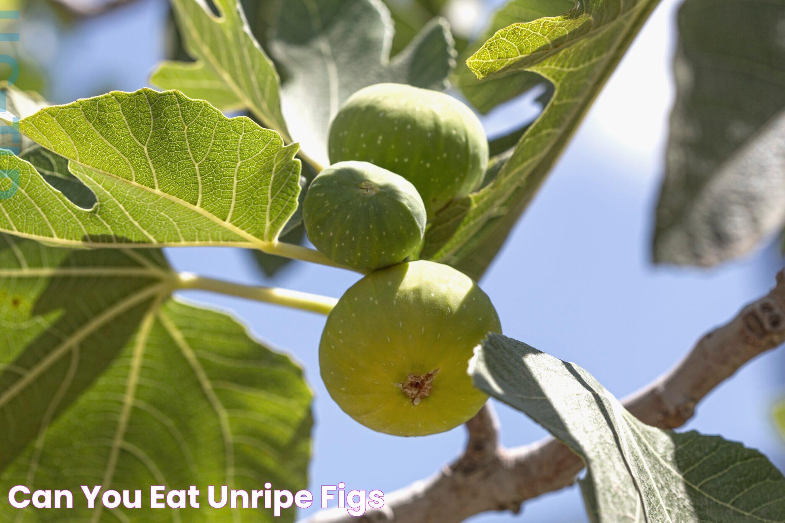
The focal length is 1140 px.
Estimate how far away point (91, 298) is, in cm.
36.1
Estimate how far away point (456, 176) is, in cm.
30.0
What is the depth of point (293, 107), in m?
0.37
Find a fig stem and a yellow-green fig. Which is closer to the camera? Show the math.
Fig stem: pixel (259, 293), depth ≈ 33.6 cm
Yellow-green fig: pixel (406, 348), depth ≈ 26.8 cm
Comparison: 26.8 < 33.6
Closer: yellow-green fig
